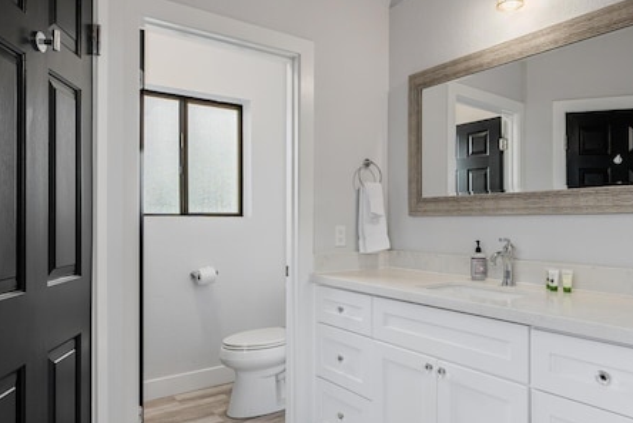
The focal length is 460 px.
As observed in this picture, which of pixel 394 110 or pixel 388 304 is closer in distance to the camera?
pixel 388 304

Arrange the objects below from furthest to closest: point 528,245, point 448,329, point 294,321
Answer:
point 294,321
point 528,245
point 448,329

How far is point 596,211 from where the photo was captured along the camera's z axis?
1.70 m

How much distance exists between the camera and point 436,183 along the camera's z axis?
7.92ft

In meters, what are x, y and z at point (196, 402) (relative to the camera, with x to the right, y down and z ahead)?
(-0.77, 1.24, 3.04)

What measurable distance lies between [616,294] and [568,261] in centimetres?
23

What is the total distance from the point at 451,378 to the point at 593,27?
4.79ft

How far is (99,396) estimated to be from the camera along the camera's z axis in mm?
1664

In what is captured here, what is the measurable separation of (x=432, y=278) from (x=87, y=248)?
4.96 ft

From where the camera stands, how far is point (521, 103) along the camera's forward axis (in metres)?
2.01

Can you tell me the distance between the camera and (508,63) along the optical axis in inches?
80.9

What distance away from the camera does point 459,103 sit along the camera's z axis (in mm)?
2304

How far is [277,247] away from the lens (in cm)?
360

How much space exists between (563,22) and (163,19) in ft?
5.50

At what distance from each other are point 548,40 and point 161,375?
2967 millimetres

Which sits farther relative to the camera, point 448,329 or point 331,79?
point 331,79

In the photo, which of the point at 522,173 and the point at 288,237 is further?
the point at 288,237

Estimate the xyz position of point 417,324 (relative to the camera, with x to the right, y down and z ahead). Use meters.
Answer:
(0.40, 0.44, 1.76)

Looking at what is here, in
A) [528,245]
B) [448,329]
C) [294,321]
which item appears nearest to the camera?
[448,329]

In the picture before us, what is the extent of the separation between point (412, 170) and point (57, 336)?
1.82 meters

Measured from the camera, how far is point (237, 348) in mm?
2708

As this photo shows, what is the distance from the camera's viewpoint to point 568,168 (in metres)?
1.81

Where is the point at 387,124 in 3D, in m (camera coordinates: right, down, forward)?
(0.42, -0.51, 2.70)
